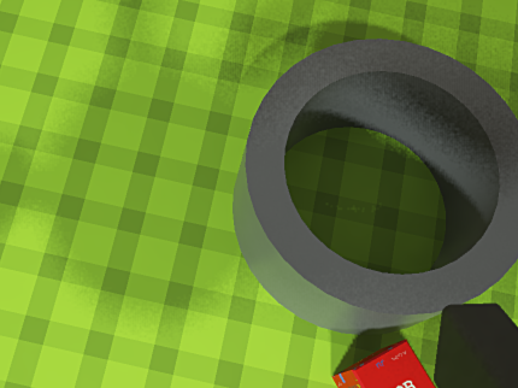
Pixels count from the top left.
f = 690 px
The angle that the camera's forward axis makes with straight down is 21 deg.
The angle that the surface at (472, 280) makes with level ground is 0 deg.
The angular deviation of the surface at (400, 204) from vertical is 90 deg.
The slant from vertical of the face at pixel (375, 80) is 0 deg.
